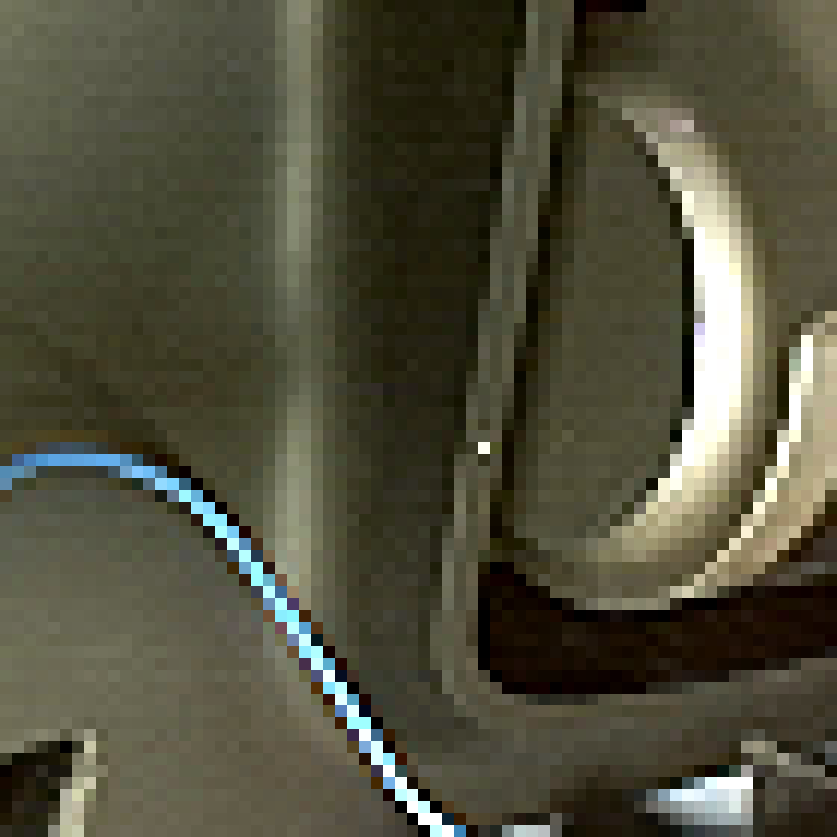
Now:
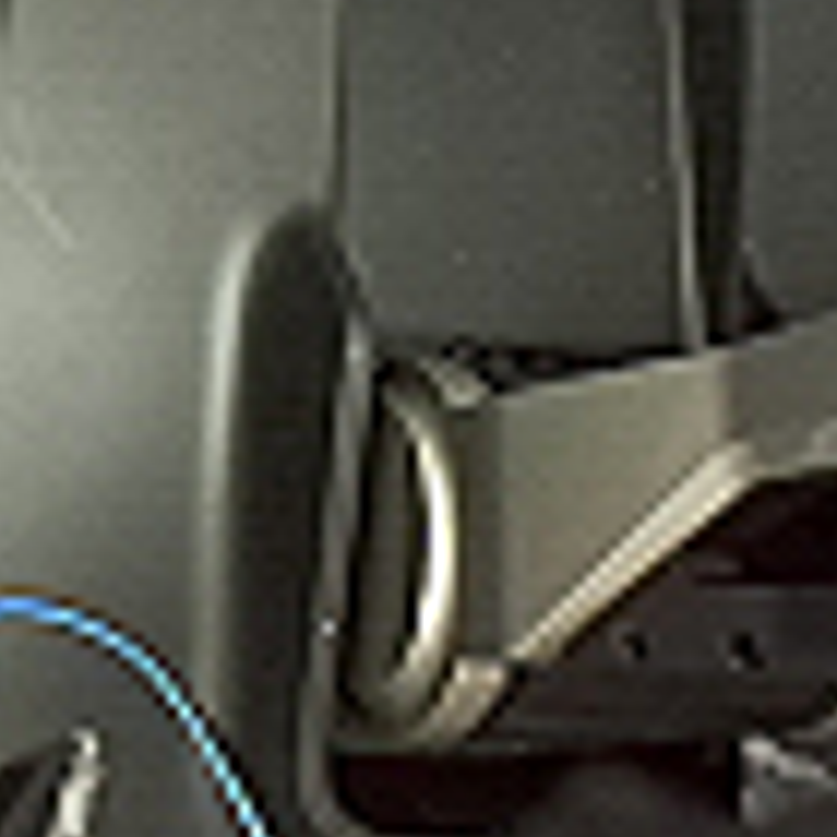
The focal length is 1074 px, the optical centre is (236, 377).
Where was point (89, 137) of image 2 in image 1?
out of view
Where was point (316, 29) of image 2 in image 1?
out of view
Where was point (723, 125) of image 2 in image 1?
out of view
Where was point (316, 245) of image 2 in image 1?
out of view
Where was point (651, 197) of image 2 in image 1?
out of view
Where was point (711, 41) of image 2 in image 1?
out of view
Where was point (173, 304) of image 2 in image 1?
out of view
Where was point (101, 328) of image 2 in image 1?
out of view
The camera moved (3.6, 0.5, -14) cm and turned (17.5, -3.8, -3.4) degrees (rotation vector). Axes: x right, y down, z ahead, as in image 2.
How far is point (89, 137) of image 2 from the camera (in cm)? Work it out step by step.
In image 1: out of view, so can't triangulate
Estimated depth ≈ 37.2 cm
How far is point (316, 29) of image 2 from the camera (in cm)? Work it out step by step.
In image 1: out of view, so can't triangulate
Estimated depth ≈ 40.1 cm
